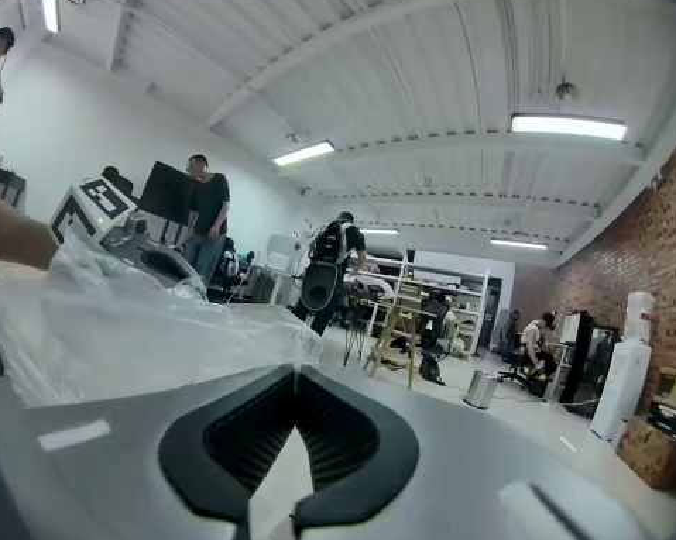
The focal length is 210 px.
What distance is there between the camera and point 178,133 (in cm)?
244.6

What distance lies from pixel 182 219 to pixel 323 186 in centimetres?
314.6

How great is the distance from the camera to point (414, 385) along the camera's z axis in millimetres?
1948

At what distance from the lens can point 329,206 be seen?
16.932ft

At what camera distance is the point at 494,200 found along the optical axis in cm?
327.3

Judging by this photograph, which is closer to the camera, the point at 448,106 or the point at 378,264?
the point at 448,106

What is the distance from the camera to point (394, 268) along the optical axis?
19.085 ft

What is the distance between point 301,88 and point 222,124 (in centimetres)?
168.2

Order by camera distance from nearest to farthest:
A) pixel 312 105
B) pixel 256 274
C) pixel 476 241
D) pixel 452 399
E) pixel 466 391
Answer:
1. pixel 452 399
2. pixel 466 391
3. pixel 312 105
4. pixel 256 274
5. pixel 476 241

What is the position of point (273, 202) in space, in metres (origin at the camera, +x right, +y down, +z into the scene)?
(-1.349, -1.451, 4.245)

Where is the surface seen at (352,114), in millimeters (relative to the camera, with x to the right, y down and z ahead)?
(250, -2042, 2476)

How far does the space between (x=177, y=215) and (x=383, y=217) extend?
464.3cm

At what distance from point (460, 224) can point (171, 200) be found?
5.707m

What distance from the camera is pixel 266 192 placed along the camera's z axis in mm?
4070

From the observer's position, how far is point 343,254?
2091 millimetres

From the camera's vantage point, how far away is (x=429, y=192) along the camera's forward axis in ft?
12.657

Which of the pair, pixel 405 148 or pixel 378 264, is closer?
pixel 405 148

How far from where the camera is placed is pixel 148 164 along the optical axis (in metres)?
2.190

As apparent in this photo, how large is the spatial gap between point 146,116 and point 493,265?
26.063 feet

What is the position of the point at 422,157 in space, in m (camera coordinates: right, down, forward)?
(1.324, -1.686, 2.983)

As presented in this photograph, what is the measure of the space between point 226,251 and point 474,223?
5054mm

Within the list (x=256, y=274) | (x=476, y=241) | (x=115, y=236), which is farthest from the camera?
(x=476, y=241)

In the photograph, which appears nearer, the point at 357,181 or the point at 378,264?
the point at 357,181
